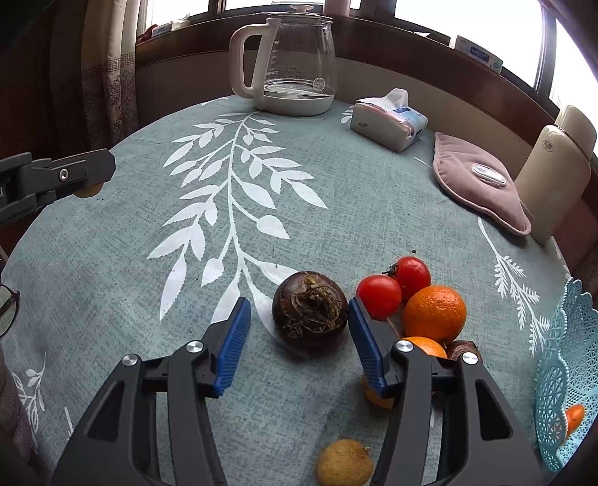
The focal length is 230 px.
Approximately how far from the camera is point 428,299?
0.358 feet

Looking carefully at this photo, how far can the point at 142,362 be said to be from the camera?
0.063 metres

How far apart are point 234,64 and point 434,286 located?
1.223ft

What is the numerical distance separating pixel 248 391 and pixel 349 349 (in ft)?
0.198

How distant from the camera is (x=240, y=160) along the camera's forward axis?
0.740 feet

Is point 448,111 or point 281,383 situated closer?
point 281,383

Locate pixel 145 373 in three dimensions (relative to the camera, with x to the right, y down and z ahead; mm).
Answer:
(-55, 47, 61)

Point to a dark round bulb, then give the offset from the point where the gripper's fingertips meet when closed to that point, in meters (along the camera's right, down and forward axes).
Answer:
(309, 311), offset (0.005, -0.006, -0.025)

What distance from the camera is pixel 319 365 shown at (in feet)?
0.367

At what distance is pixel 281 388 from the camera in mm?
102

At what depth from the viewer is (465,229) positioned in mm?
195

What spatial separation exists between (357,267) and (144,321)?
14.6cm

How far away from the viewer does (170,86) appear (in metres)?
0.570

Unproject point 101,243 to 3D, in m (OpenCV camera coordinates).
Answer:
(-0.161, -0.002, 0.140)

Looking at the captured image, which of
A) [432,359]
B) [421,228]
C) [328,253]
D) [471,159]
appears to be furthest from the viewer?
[471,159]

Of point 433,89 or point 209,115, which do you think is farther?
point 433,89

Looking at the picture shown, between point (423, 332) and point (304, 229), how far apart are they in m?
0.110

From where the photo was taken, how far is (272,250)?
15.8 centimetres
